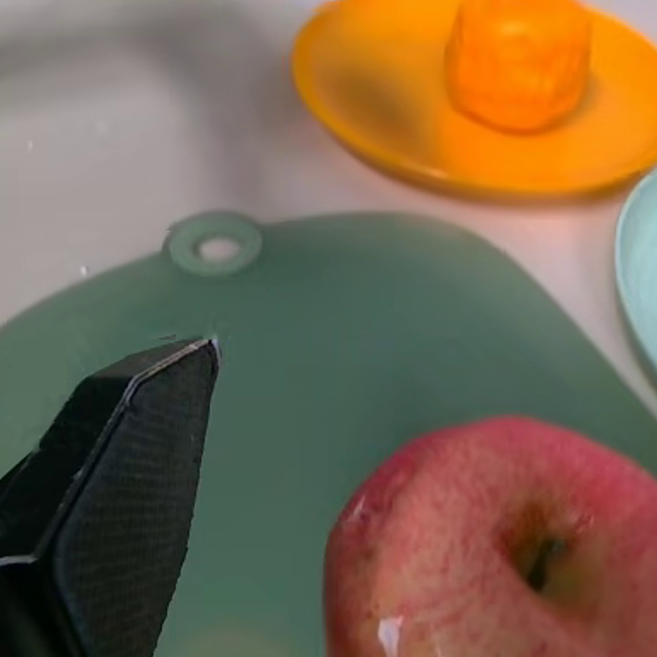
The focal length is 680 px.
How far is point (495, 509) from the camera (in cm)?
12.0
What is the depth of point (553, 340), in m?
0.233
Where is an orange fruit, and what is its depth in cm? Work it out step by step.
Pixel: (517, 57)
Edges: (446, 52), (589, 61)
Apparent size = √((589 - 446)² + (61 - 52)²) = 143 px
Actual size ≈ 6.8 cm
Distance from the camera = focal length × actual size / apparent size = 680 × 6.8 / 143 = 32.3 cm
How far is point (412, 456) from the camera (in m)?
0.131
